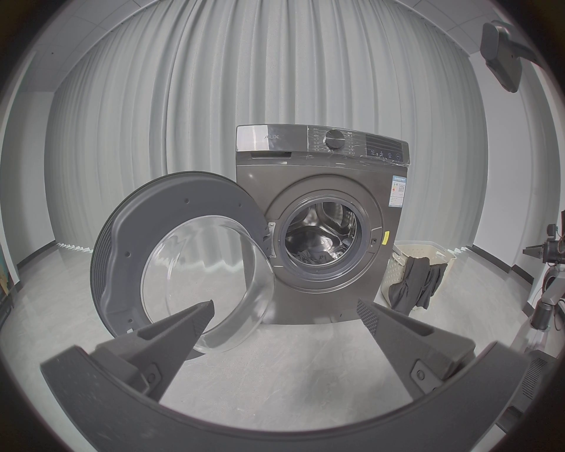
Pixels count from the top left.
### Tell me by how much the surface at (319, 293) is farther from the camera than the surface at (223, 188). (in meters) Number only.
0.298

### depth from camera for the surface at (360, 254)
(in meters) Number only.
0.557

### How far does the surface at (331, 250) sit from the surface at (362, 258), in meters? Number only.
0.312

### Estimate how far from the lens the surface at (299, 343) is. (in meters) Number only.
0.597

### Please compute the straight-line distance between the surface at (299, 343) and the surface at (354, 219). (in meters) Number only.
0.604

